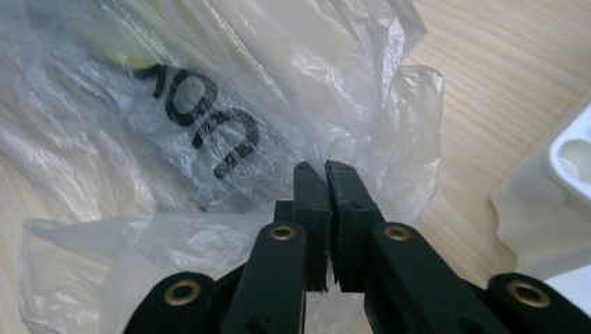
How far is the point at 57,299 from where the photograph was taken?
0.506 feet

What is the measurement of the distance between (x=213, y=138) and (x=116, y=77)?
0.09 meters

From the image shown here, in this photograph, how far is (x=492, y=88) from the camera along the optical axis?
200mm

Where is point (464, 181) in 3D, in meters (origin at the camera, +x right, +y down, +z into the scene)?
(0.100, 0.009, 0.177)

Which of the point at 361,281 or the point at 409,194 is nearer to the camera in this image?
the point at 361,281

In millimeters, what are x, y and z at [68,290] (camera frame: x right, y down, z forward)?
(-118, 65, 157)

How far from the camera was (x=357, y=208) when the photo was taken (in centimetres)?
7.7

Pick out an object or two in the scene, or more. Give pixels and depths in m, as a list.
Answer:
- white tray (558,202): 0.107 m

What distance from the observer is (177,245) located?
160 mm

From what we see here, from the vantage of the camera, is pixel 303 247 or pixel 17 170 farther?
pixel 17 170

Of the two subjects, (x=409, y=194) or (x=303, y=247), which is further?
(x=409, y=194)

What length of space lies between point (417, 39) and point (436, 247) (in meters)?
0.15

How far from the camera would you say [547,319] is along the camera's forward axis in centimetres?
4.9

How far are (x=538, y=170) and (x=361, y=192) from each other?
0.234 ft

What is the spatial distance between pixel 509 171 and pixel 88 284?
0.799 feet

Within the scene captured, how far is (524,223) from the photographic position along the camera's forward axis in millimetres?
136

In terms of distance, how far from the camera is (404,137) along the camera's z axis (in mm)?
178

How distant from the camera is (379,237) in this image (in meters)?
0.07
